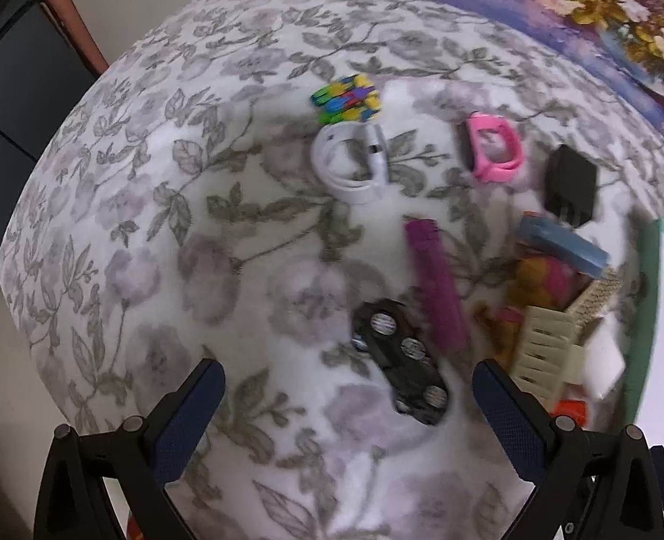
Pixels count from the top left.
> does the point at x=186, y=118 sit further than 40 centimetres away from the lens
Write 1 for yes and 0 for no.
0
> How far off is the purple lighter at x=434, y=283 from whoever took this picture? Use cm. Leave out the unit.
16.1
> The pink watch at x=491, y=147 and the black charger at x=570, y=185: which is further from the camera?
pink watch
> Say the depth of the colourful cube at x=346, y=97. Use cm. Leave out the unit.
17.7
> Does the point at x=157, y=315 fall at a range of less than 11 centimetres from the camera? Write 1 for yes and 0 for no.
0
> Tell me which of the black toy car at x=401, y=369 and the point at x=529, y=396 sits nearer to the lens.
point at x=529, y=396
